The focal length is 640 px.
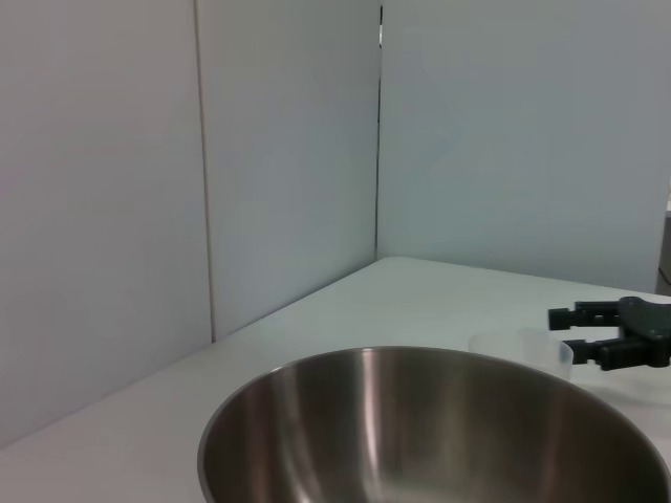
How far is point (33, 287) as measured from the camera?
0.476 m

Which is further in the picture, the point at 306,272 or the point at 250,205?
the point at 306,272

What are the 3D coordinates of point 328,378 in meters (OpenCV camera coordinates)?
(0.000, 0.080, 0.410)

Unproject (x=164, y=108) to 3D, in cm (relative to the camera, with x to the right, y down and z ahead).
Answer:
(-14.3, -12.7, 55.8)

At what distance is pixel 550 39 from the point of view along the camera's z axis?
2.775 feet

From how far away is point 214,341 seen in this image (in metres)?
0.661

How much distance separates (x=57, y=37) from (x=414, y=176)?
58.8cm

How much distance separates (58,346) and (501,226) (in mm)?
638

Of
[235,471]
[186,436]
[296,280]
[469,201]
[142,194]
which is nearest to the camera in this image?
[235,471]

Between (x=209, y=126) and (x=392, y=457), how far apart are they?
1.172 feet

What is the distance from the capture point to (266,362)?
61.4cm

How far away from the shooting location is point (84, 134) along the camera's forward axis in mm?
492

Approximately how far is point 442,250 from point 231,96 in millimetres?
454

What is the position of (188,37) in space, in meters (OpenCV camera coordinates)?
(-0.125, -0.194, 0.573)

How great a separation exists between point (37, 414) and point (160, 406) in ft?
0.304

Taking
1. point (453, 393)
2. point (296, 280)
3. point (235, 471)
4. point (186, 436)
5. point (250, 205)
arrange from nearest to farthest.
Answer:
1. point (235, 471)
2. point (453, 393)
3. point (186, 436)
4. point (250, 205)
5. point (296, 280)

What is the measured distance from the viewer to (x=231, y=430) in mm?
344

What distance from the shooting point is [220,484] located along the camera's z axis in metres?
0.321

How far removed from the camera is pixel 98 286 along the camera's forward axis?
0.525 metres

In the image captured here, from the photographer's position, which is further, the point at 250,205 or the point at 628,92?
the point at 628,92

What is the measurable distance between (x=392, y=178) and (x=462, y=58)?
196mm

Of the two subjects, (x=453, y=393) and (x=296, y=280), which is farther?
(x=296, y=280)

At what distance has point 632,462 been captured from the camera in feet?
1.033
